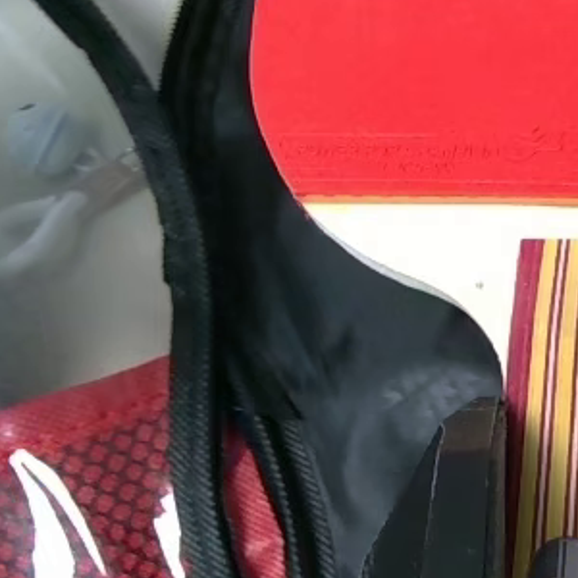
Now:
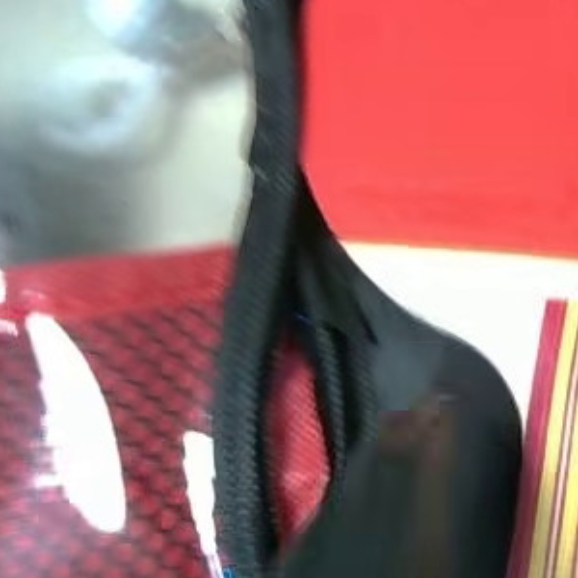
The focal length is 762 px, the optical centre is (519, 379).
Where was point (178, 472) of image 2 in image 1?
[158, 559]
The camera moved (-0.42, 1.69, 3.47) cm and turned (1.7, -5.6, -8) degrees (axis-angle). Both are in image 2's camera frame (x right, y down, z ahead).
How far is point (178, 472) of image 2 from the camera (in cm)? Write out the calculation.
In image 1: (158, 559)
Lens distortion: small
Corrected for the turn = (158, 559) rotated by (-1.7, 5.6, 8) degrees = (221, 530)
Parallax in y = 530 - 472 = 58 px
Pixels from centre = 530 - 379 = 151 px
Depth = (focal length * move down - pixels from centre * move ahead) / parallax = (762 * 1.69 - 151 * 3.47) / 58 = (1287.78 - 523.97) / 58 = 763.81 / 58 = 13.2 cm
